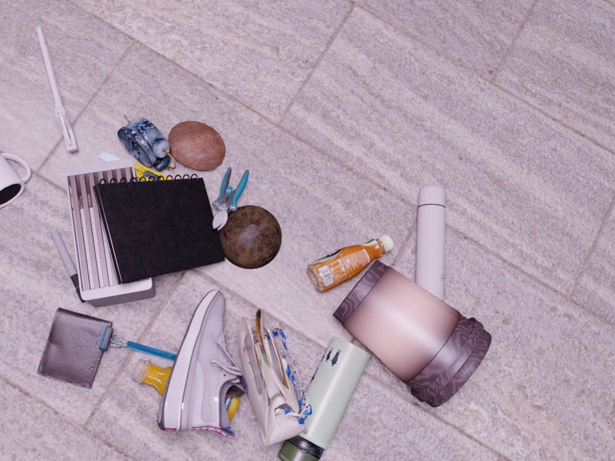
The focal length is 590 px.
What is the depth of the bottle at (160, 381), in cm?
101.2
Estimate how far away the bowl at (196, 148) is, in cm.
111.5
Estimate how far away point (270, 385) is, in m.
0.903
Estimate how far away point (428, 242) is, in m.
1.090
